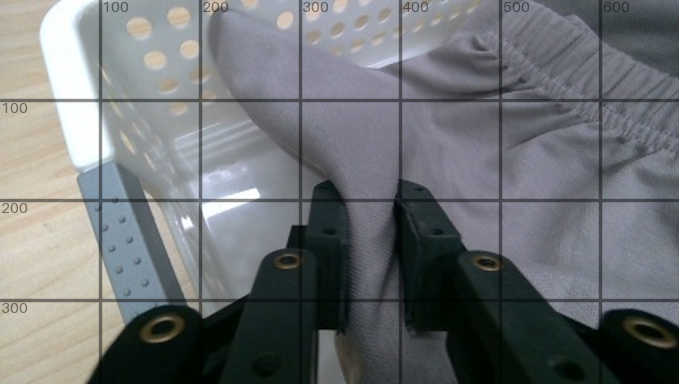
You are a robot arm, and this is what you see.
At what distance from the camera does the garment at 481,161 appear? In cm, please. By my estimate, the garment at 481,161 is 17 cm from the camera.
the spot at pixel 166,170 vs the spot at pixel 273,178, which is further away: Between the spot at pixel 273,178 and the spot at pixel 166,170, the one that lies farther from the camera is the spot at pixel 273,178.
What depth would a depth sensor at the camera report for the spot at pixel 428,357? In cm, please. The distance between the camera and the spot at pixel 428,357 comes out to 8 cm.
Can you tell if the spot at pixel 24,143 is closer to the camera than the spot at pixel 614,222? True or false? False.
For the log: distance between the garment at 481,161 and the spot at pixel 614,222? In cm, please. The distance from the garment at 481,161 to the spot at pixel 614,222 is 6 cm.
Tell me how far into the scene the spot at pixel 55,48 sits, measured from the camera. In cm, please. The camera sees the spot at pixel 55,48 at a depth of 11 cm.
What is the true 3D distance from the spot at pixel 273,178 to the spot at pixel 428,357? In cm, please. The spot at pixel 273,178 and the spot at pixel 428,357 are 13 cm apart.
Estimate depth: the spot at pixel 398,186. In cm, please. The camera sees the spot at pixel 398,186 at a depth of 10 cm.
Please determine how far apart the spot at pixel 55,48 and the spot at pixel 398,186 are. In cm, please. The distance of the spot at pixel 55,48 from the spot at pixel 398,186 is about 11 cm.
